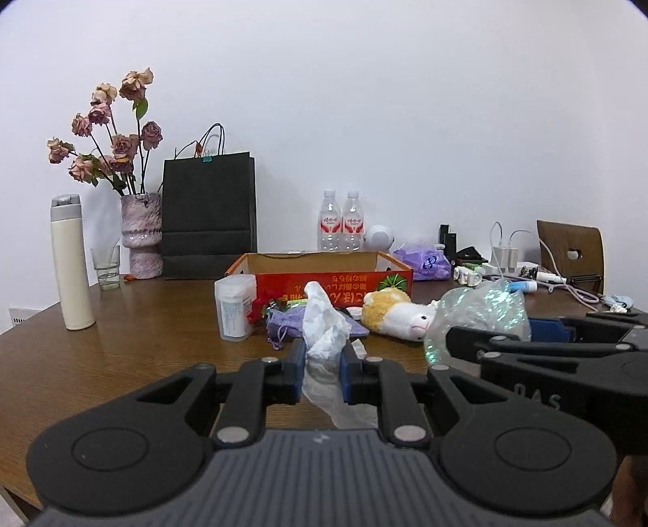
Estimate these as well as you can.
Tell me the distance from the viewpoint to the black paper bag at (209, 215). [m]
0.726 m

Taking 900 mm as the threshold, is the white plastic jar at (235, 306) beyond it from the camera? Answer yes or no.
No

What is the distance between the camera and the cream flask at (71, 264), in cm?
37.0 cm

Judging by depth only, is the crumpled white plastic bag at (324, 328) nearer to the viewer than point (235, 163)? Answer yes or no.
Yes

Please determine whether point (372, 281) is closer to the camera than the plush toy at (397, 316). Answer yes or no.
No

